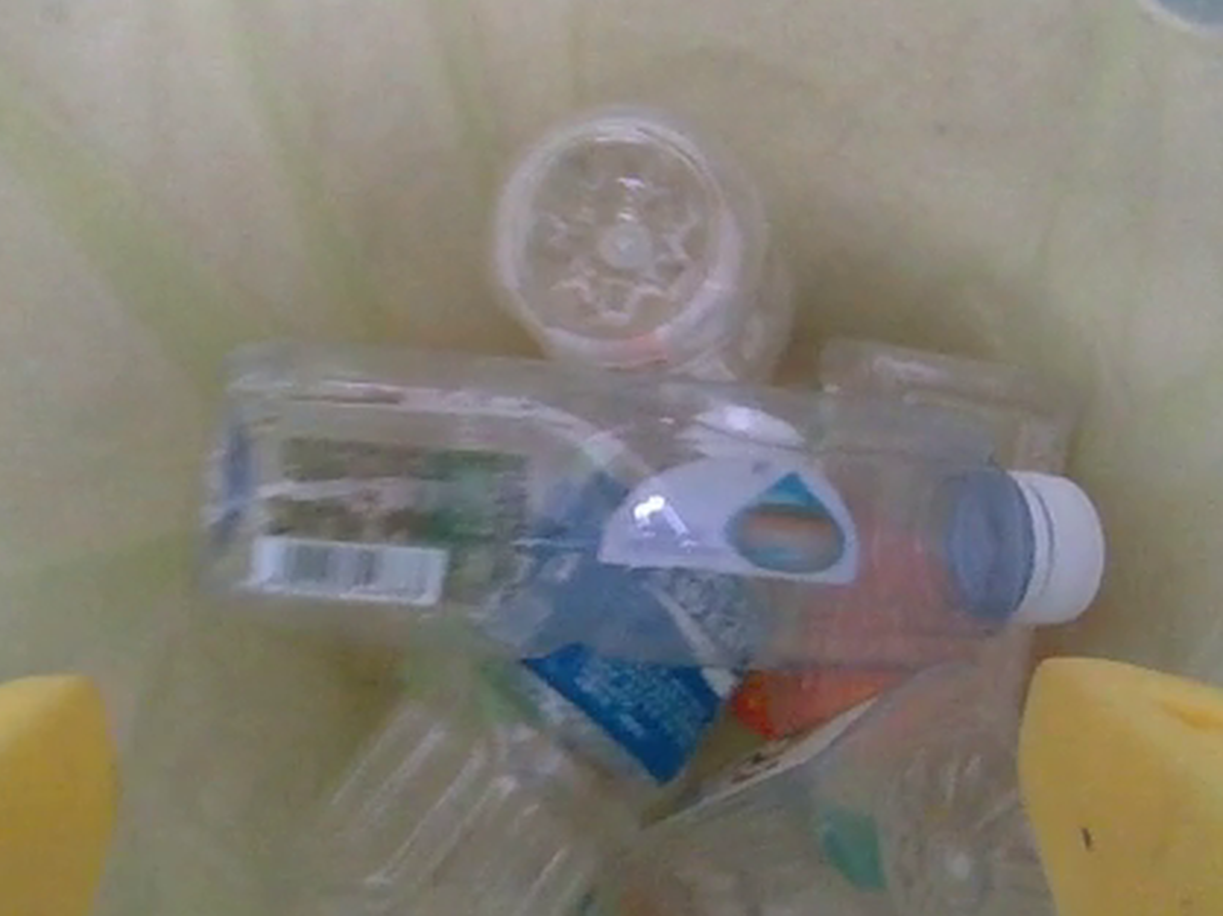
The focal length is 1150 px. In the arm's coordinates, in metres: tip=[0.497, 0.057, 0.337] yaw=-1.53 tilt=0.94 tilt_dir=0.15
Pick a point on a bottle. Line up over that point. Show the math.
Bottle: pixel (639, 258)
Going straight down, the gripper lands at: (692, 841)
Offset right in the picture ≈ 0.000 m
Offset up in the picture ≈ 0.112 m
Picture right, in the arm's axes = (cos(yaw), sin(yaw)) = (cos(-1.53), sin(-1.53)) = (0.041, -0.999)
Picture up, in the arm's axes = (-sin(yaw), cos(yaw)) = (0.999, 0.041)
Move = offset right × picture right + offset up × picture up = 0.000 × (0.041, -0.999) + 0.112 × (0.999, 0.041) = (0.112, 0.005) m
New position = tip + move = (0.497, 0.057) + (0.112, 0.005) = (0.609, 0.062) m
Length of the move = √(0.112² + 0.005²) = 0.112 m
Lined up to begin with (within 0.02 m)? 0.112 ≥ 0.02, so no
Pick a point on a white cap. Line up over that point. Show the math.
White cap: pixel (1066, 531)
Going straight down, the gripper lands at: (692, 841)
Offset right in the picture ≈ 0.083 m
Offset up in the picture ≈ 0.054 m
Picture right, in the arm's axes = (cos(yaw), sin(yaw)) = (cos(-1.53), sin(-1.53)) = (0.041, -0.999)
Picture up, in the arm's axes = (-sin(yaw), cos(yaw)) = (0.999, 0.041)
Move = offset right × picture right + offset up × picture up = 0.083 × (0.041, -0.999) + 0.054 × (0.999, 0.041) = (0.057, -0.081) m
New position = tip + move = (0.497, 0.057) + (0.057, -0.081) = (0.554, -0.024) m
Length of the move = √(0.057² + (-0.081)²) = 0.099 m
Lined up to begin with (within 0.02 m)? 0.099 ≥ 0.02, so no
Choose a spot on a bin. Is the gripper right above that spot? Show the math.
Bin: pixel (182, 77)
Going straight down, the gripper lands at: (692, 841)
Offset right in the picture ≈ -0.090 m
Offset up in the picture ≈ 0.140 m
Picture right, in the arm's axes = (cos(yaw), sin(yaw)) = (cos(-1.53), sin(-1.53)) = (0.041, -0.999)
Picture up, in the arm's axes = (-sin(yaw), cos(yaw)) = (0.999, 0.041)
Move = offset right × picture right + offset up × picture up = -0.090 × (0.041, -0.999) + 0.140 × (0.999, 0.041) = (0.136, 0.096) m
New position = tip + move = (0.497, 0.057) + (0.136, 0.096) = (0.633, 0.153) m
Length of the move = √(0.136² + 0.096²) = 0.166 m
Lined up (within 0.02 m)? 0.166 ≥ 0.02, so no
